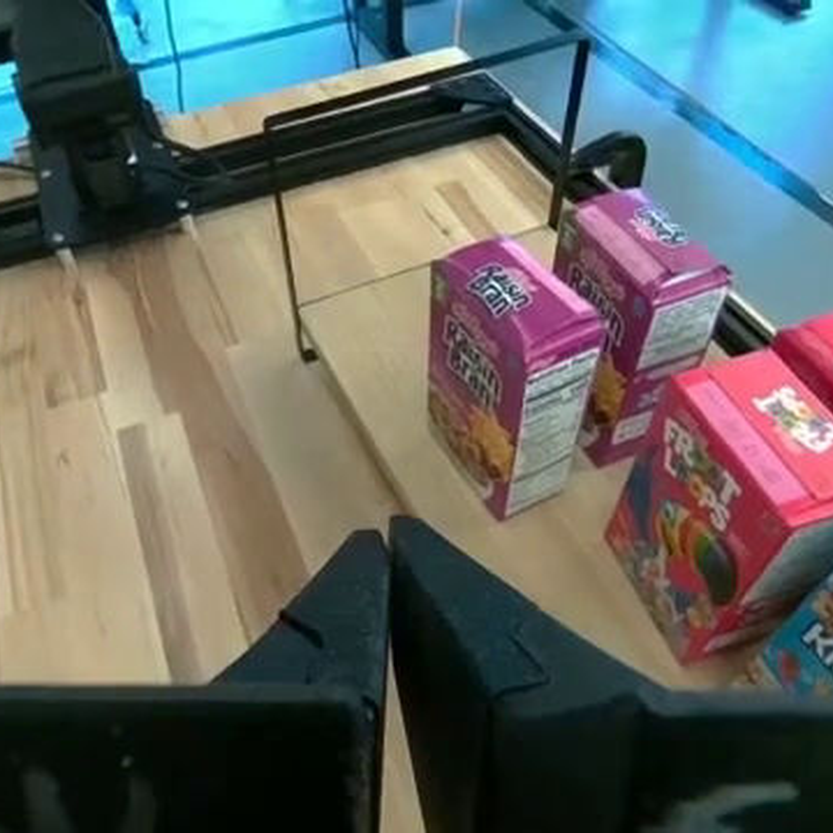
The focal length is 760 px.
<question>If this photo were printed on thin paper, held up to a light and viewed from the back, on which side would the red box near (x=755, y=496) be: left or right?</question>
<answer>Left</answer>
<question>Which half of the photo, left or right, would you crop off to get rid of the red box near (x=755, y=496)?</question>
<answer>Right</answer>
